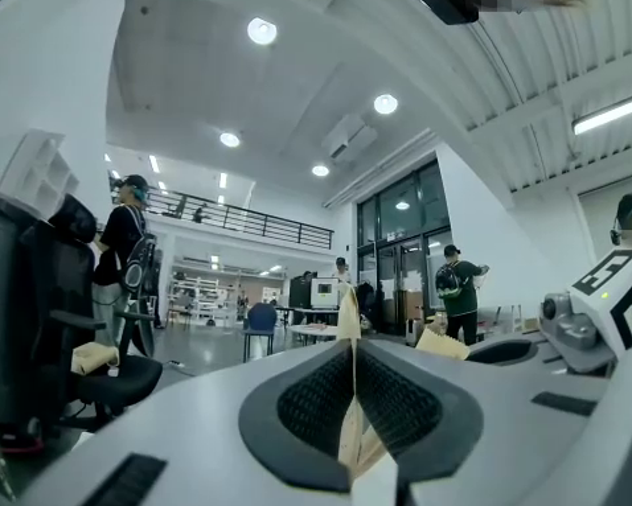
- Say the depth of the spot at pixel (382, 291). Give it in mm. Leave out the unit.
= 5274
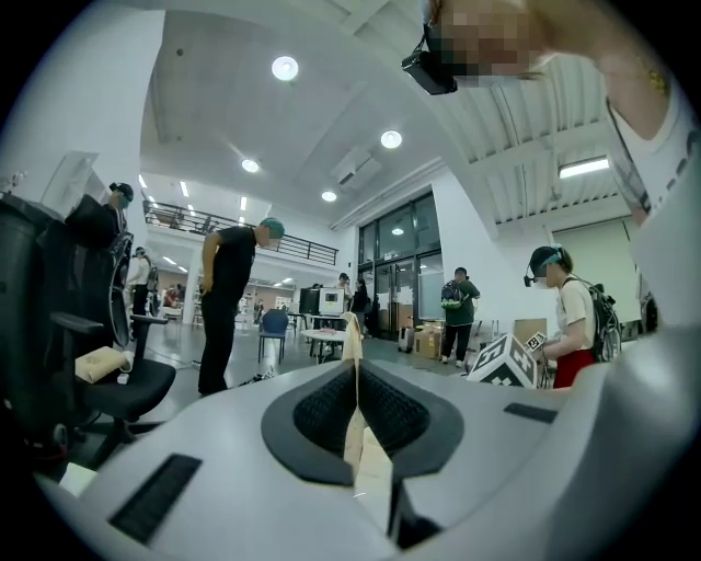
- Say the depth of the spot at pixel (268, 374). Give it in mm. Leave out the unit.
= 1262
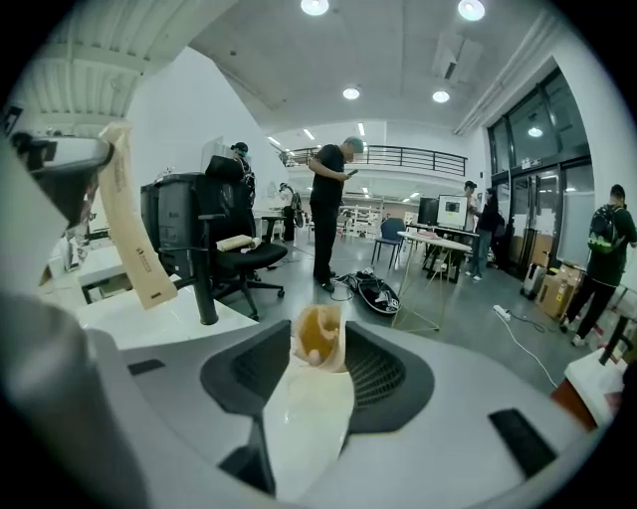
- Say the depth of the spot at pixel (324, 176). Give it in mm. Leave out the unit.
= 1284
